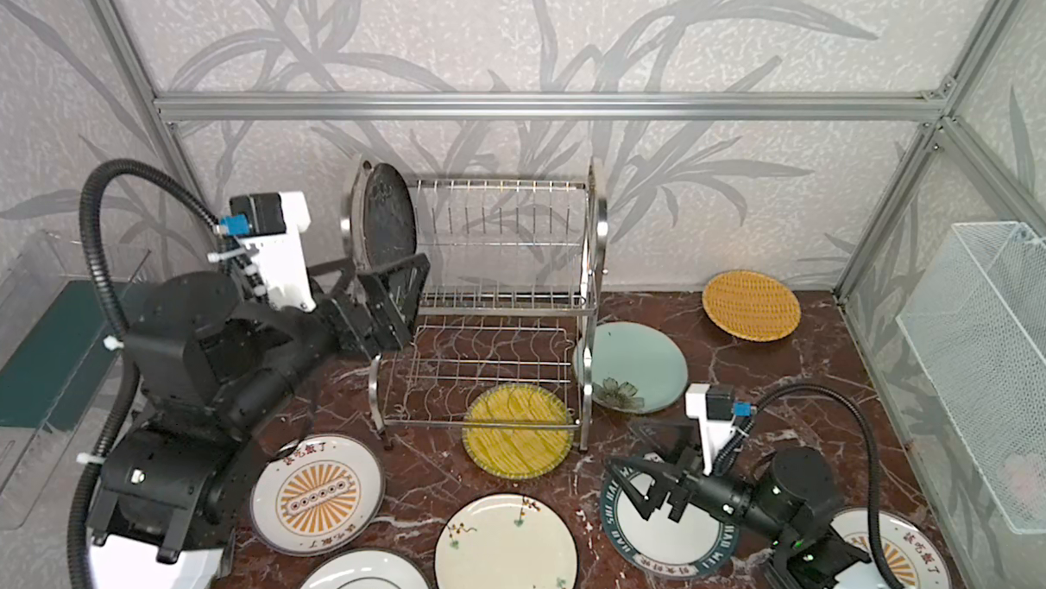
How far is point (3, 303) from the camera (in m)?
0.713
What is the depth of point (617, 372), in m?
1.116
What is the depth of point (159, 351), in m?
0.376
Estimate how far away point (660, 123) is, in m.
1.027
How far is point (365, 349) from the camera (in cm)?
50.0
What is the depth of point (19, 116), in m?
0.737
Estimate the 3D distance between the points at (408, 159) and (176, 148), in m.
0.364
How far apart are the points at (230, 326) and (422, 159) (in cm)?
73.6
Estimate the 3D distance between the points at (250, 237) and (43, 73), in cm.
54.9
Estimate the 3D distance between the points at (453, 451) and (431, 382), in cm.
15.0
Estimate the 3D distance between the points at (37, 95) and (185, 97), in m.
0.228
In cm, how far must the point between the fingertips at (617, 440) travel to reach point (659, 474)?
9.5
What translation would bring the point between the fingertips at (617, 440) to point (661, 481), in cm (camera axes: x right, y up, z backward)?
3.1, -3.0, 8.8
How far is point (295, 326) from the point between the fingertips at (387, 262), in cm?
12.2
